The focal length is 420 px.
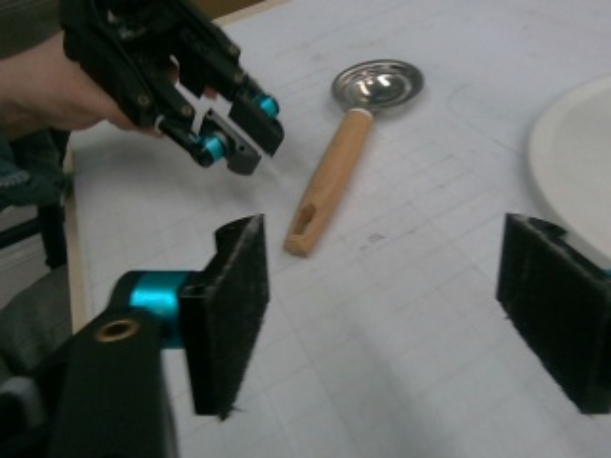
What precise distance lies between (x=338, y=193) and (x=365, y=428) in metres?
0.134

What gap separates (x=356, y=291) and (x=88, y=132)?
1.052ft

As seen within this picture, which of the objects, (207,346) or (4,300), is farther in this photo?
(4,300)

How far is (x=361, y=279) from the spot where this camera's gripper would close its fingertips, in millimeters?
109

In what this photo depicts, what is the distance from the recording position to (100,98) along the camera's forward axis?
0.843 ft

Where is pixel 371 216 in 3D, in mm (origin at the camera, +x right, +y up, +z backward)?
(40, 7, -246)

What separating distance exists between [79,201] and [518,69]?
1.175ft

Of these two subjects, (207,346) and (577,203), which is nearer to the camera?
(207,346)

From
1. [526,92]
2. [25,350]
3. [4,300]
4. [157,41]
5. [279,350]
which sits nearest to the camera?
[279,350]

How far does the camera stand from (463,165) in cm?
25.9

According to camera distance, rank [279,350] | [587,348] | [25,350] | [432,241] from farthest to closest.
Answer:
[25,350] → [432,241] → [279,350] → [587,348]

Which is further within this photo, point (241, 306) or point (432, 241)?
point (432, 241)

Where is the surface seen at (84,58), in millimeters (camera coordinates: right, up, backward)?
(-119, 93, -236)

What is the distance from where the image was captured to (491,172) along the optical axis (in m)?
0.249

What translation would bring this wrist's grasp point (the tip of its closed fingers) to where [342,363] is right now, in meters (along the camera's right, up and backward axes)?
(-0.002, -0.055, -0.078)

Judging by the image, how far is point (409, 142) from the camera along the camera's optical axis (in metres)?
0.286

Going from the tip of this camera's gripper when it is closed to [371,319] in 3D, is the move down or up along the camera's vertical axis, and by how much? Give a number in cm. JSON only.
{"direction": "down", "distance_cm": 3.8}

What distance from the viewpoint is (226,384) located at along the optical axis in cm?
7.6

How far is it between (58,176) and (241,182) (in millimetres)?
146

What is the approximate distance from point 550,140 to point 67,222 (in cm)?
33.2

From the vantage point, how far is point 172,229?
0.280m

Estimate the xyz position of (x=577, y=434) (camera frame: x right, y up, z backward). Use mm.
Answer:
(102, -77, -146)

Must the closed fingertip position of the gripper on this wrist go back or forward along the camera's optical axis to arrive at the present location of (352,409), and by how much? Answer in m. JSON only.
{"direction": "forward", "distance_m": 0.063}

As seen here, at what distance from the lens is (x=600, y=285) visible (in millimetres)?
67

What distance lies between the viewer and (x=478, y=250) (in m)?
0.212

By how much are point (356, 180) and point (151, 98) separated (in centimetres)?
12.9

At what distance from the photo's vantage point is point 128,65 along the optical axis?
233 mm
